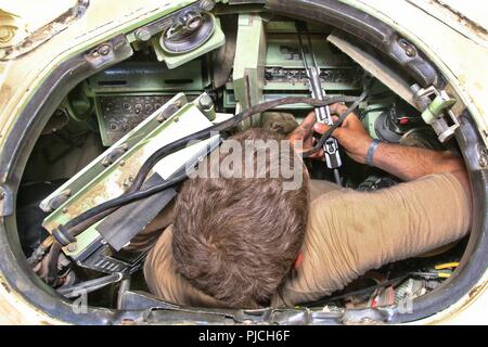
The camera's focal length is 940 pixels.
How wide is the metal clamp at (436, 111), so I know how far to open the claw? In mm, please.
Looks like 59 millimeters.
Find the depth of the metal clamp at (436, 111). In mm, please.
Around 1431 millimeters.
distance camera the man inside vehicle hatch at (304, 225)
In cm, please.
I'd estimate 147.3 centimeters.
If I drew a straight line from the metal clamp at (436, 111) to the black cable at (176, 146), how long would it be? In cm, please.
About 42.1 centimeters.
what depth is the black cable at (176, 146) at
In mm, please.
The depth is 1533 millimeters.
